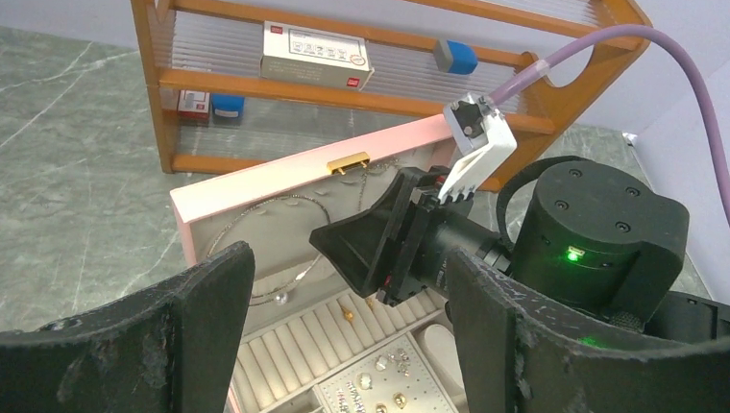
Q1. Can you estimate how far the point at (197, 234) is from the point at (141, 134), in centimeters?
A1. Approximately 35.5 cm

Q2. Tell me how far into the scene the point at (459, 286) sits, measured from the camera. [centimeters]
A2. Approximately 12.8 cm

Q3. The point at (403, 249) and the point at (60, 302): distance, in centimeters?
A3. Approximately 36.3 cm

Q4. the point at (684, 287) vs the point at (197, 234), which is further away
A4. The point at (684, 287)

Q5. Of the point at (60, 302) and the point at (141, 134), is the latter farther from the camera? Return a boolean.
A5. True

Q6. Distance of the point at (403, 249) from the lens, in centimeters?
A6. Approximately 28.5 cm

Q7. Please tell me the depth of the point at (248, 224) as seen from the camera. [centimeters]
A7. Approximately 29.9 cm

